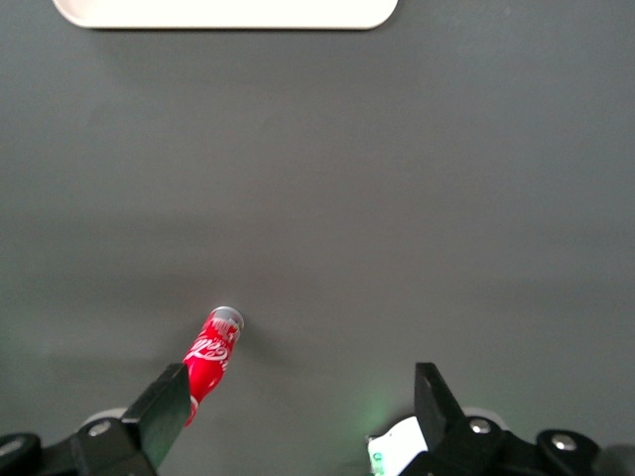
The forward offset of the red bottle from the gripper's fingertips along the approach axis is 29.1cm.
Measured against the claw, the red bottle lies left.
